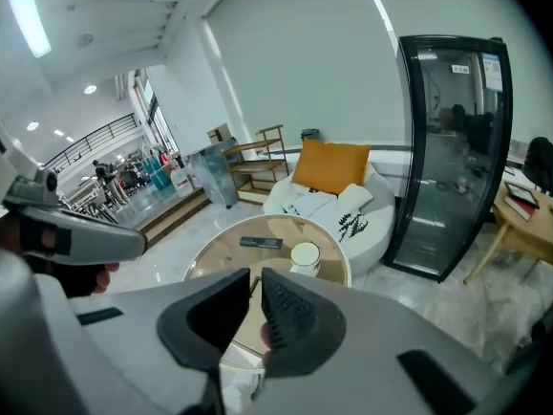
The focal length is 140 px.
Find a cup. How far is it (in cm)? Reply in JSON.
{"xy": [305, 256], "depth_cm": 33.3}
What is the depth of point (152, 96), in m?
3.185
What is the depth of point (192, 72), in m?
1.473
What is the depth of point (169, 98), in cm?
215.5
